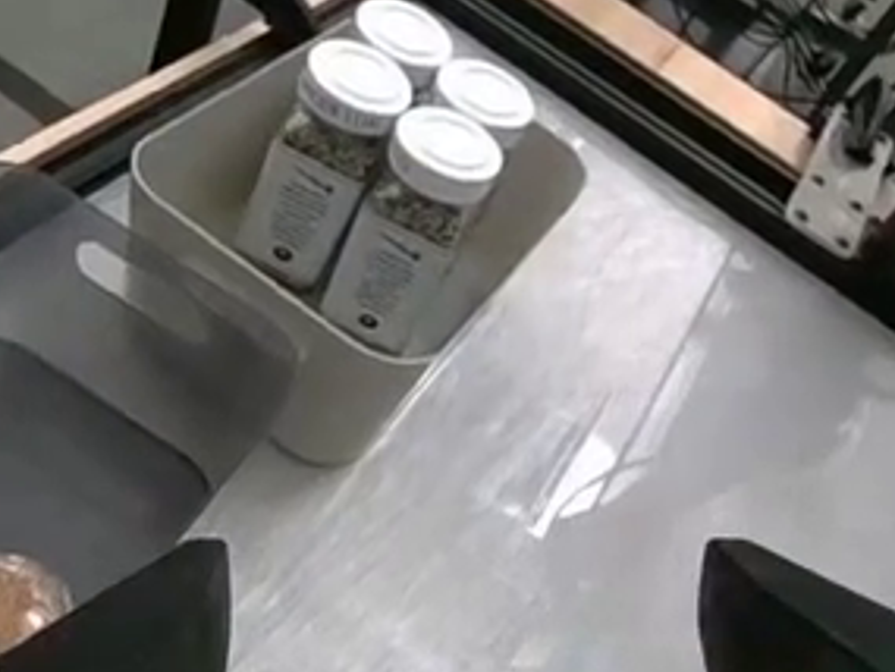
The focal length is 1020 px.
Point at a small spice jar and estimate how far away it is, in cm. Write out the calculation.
Pixel: (353, 95)
Edges: (275, 138), (364, 184)
Size in the image = √((364 − 275)² + (184 − 138)²) = 100 px
Physical size ≈ 4.1 cm
Depth = focal length × physical size ÷ size in the image = 1020 × 4.1 ÷ 100 = 41.8 cm
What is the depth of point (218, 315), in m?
0.368
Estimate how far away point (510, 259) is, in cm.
47.3
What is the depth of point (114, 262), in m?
0.367
